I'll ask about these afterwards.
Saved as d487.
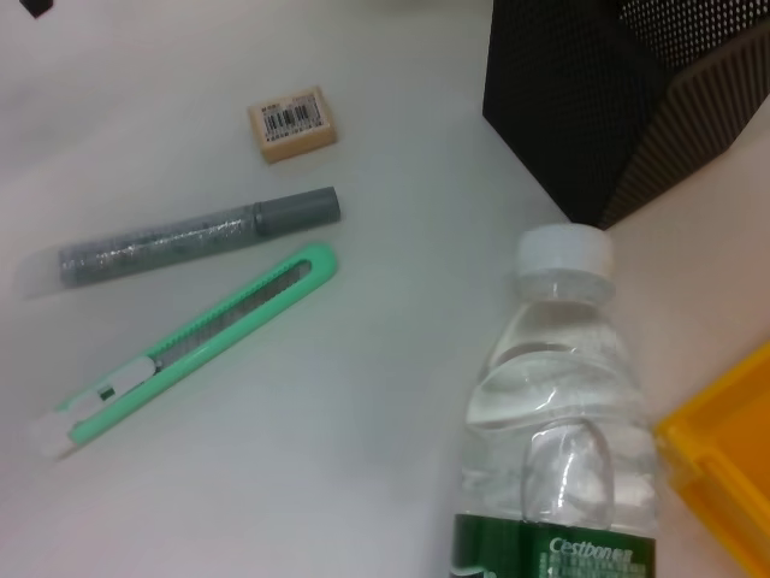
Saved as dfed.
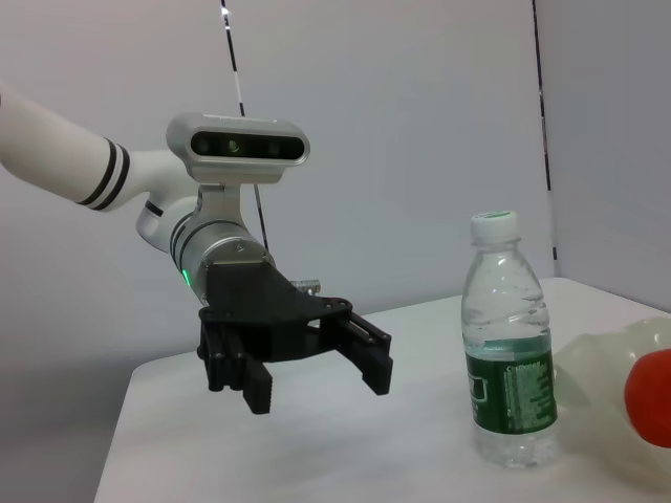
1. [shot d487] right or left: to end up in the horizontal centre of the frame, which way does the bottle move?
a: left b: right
a: left
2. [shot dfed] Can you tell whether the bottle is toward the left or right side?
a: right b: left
a: right
